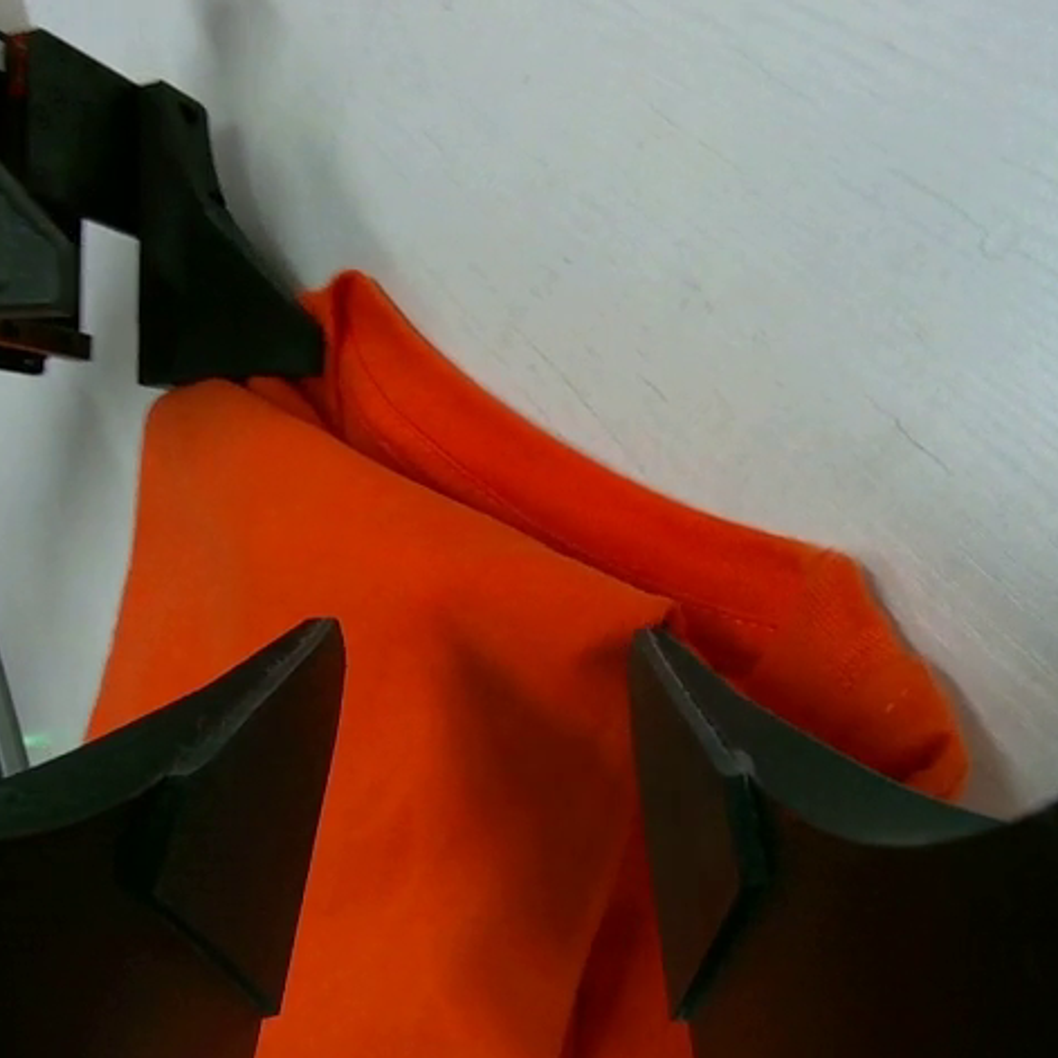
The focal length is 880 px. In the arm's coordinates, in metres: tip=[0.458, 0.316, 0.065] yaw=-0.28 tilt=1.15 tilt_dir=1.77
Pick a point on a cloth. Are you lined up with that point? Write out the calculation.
Cloth: at (486, 648)
Spot straight below the gripper: (578, 646)
Offset right in the image: about -0.022 m
Offset up in the image: about -0.001 m
Image right, in the arm's axes = (cos(yaw), sin(yaw)) = (cos(-0.28), sin(-0.28)) = (0.961, -0.276)
Image up, in the arm's axes = (-sin(yaw), cos(yaw)) = (0.276, 0.961)
Move = offset right * image right + offset up * image up = -0.022 * (0.961, -0.276) + (-0.001) * (0.276, 0.961) = (-0.021, 0.005) m
Target = tip + move = (0.458, 0.316) + (-0.021, 0.005) = (0.437, 0.321) m
Distance to move = sqrt((-0.021)^2 + 0.005^2) = 0.022 m
Lined up (within 0.02 m)? 0.022 >= 0.02, so no
